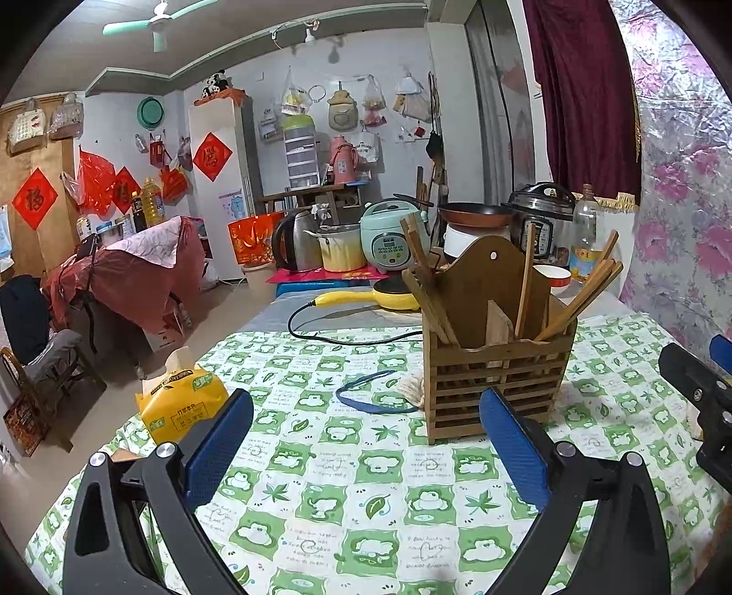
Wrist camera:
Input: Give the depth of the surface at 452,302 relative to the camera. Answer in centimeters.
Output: It's about 26.7 centimeters away.
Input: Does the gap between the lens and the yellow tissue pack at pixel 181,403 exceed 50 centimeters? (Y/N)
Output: N
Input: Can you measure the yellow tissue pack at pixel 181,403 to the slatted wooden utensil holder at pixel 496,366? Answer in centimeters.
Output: Around 33.4 centimeters.
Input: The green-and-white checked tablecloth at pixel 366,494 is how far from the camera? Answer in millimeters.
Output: 217 millimeters, roughly.
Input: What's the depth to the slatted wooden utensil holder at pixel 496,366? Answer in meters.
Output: Maybe 0.232 meters.
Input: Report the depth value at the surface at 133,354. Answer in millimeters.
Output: Roughly 1253 millimeters.
